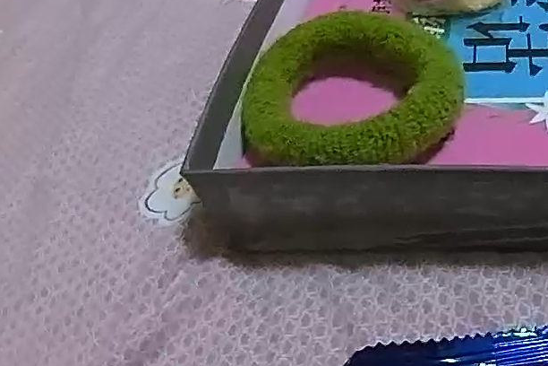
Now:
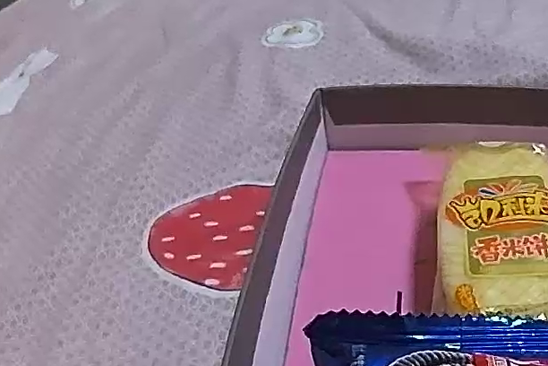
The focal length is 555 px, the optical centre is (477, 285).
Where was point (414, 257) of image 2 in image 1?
out of view
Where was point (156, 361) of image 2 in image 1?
[213, 33]
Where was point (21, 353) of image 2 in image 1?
[111, 51]
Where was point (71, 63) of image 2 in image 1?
out of view
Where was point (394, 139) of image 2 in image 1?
out of view
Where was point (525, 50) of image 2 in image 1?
out of view
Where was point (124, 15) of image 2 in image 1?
out of view
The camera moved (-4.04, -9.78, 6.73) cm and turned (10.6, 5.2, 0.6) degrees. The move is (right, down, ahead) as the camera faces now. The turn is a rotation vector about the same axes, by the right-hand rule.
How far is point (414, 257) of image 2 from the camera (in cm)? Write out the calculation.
Same point in image 1: out of view, so can't triangulate
Estimated depth ≈ 18.7 cm
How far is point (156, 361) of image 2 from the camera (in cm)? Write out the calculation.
Same point in image 1: (213, 33)
Lens distortion: too large to triangulate
Estimated depth ≈ 15.3 cm
